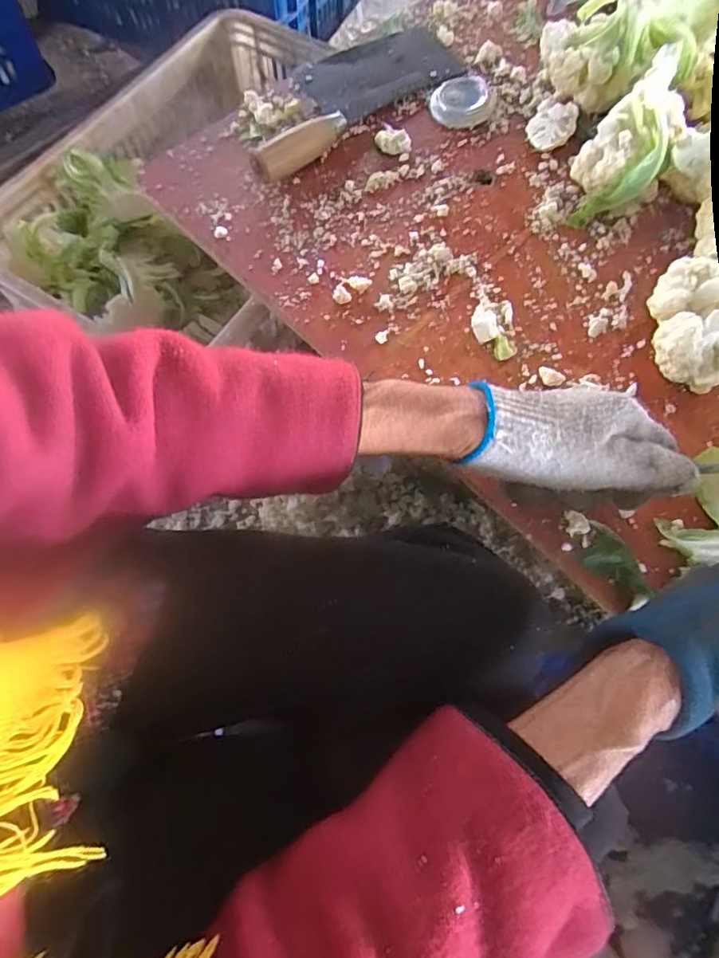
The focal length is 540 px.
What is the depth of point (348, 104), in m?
0.504
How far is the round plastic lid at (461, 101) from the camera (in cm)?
52.5
